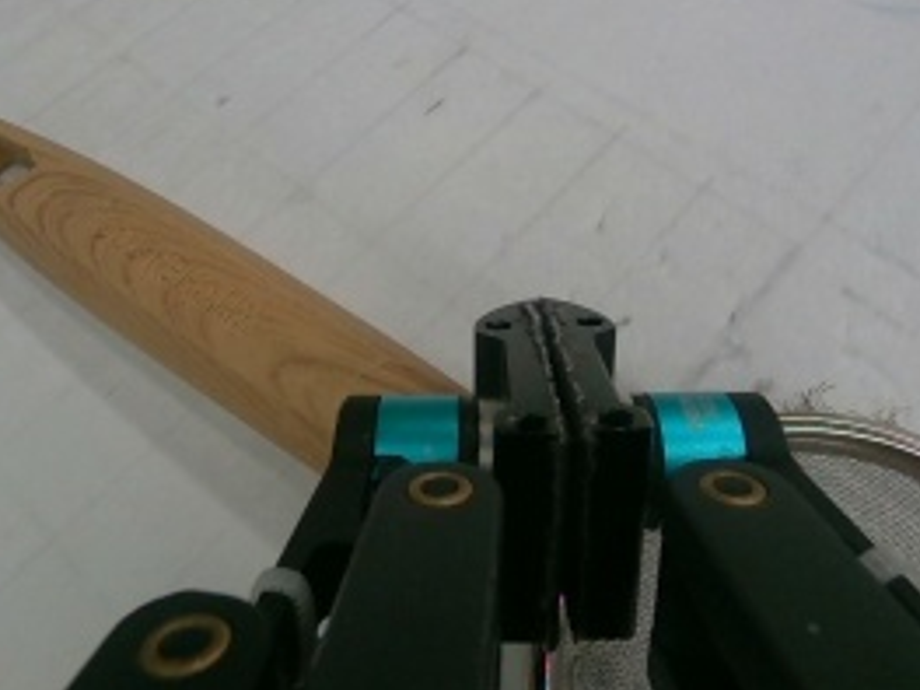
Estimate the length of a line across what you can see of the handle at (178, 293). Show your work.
Real span ~ 2.3 cm
Endpoints: (144, 347), (217, 232)
Apparent span = sqrt((217 - 144)**2 + (347 - 232)**2) = 136 px
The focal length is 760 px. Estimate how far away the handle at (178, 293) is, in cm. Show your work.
Depth = focal length * real span / apparent span = 760 * 2.3 / 136 = 12.9 cm
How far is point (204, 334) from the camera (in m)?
0.123
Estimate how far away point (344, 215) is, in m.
0.142
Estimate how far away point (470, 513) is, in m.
0.067
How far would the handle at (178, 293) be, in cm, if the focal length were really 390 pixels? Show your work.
Depth = focal length * real span / apparent span = 390 * 2.3 / 136 = 6.6 cm
